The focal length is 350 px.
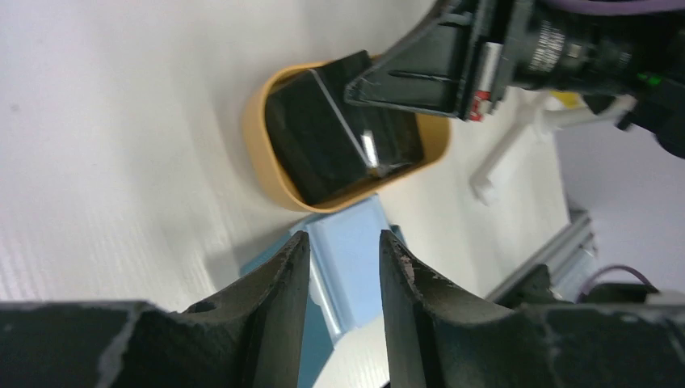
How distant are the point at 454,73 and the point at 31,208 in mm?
258

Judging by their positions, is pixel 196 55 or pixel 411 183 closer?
pixel 196 55

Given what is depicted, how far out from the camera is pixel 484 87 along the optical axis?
0.724 ft

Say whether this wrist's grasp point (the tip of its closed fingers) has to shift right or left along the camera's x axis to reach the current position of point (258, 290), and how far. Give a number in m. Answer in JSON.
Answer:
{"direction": "left", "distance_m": 0.020}

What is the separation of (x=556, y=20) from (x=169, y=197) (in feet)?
0.868

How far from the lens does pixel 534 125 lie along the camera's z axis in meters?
0.479

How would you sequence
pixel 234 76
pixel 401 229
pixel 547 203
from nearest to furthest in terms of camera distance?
pixel 234 76 → pixel 401 229 → pixel 547 203

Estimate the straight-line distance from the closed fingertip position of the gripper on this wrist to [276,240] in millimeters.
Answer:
123

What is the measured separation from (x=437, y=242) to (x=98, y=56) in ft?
1.065

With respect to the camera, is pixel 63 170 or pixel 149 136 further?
pixel 149 136

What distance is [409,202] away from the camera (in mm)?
351

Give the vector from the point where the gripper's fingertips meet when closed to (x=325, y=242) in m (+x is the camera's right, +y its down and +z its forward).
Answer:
(-0.016, 0.018, 0.125)

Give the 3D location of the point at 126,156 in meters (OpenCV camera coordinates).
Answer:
(-0.132, -0.023, 0.207)

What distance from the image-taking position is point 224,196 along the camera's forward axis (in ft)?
0.789

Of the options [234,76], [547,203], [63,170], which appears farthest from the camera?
[547,203]

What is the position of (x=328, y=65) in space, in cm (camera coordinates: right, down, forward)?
(-1.4, -9.3, 25.1)

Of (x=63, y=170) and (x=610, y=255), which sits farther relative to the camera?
(x=610, y=255)

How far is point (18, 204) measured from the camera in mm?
177

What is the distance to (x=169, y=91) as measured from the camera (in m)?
0.223

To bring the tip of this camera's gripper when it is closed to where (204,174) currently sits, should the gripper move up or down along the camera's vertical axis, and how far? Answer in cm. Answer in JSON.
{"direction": "up", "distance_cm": 3.3}

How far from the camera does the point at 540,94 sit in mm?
506

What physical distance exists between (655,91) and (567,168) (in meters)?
0.485

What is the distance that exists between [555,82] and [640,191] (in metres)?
0.485

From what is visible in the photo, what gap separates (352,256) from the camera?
28.3 cm

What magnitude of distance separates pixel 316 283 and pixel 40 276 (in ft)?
0.541

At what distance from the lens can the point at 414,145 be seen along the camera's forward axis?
1.059ft

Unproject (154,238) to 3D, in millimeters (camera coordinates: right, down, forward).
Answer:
(-119, 26, 213)
